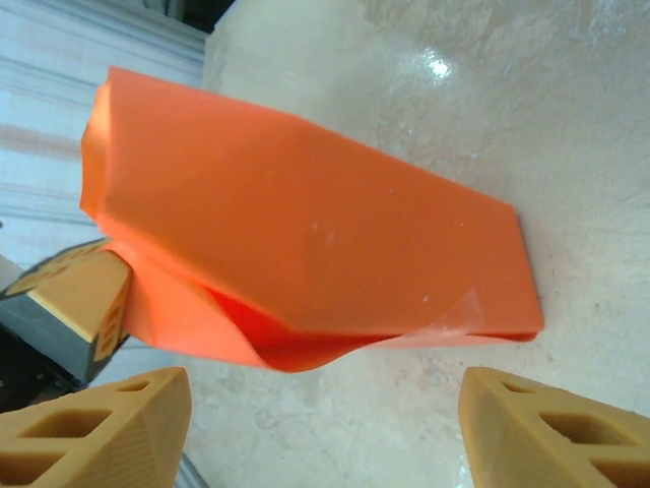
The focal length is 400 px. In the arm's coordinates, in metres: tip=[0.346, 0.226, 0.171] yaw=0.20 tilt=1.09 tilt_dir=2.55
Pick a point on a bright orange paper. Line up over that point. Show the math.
Bright orange paper: at (285, 248)
Going straight down, the gripper lands at: (603, 358)
Error right in the picture ~ -0.029 m
Error up in the picture ~ 0.039 m
Picture right, in the arm's axes = (cos(yaw), sin(yaw)) = (cos(0.20), sin(0.20)) = (0.980, 0.199)
Picture up, in the arm's axes = (-sin(yaw), cos(yaw)) = (-0.199, 0.980)
Move = error right * picture right + error up * picture up = -0.029 * (0.980, 0.199) + 0.039 * (-0.199, 0.980) = (-0.036, 0.032) m
New position = tip + move = (0.346, 0.226) + (-0.036, 0.032) = (0.310, 0.258) m
Length of the move = sqrt((-0.036)**2 + 0.032**2) = 0.048 m
Lined up to begin with (within 0.02 m)? 0.048 >= 0.02, so no
